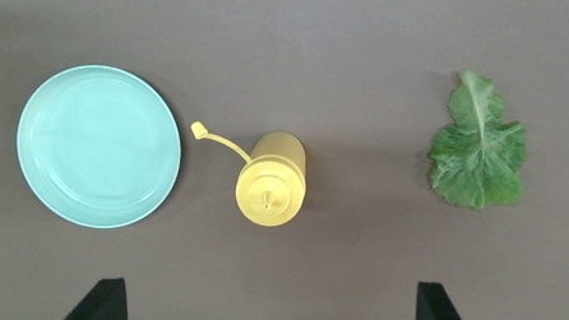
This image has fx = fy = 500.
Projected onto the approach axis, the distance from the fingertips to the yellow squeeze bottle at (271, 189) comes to 11.0 in.
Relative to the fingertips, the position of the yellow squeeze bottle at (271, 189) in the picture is higher.
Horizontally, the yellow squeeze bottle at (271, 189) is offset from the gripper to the left.
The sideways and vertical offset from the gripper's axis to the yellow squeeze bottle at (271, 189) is 0.8 in left and 1.5 in down.
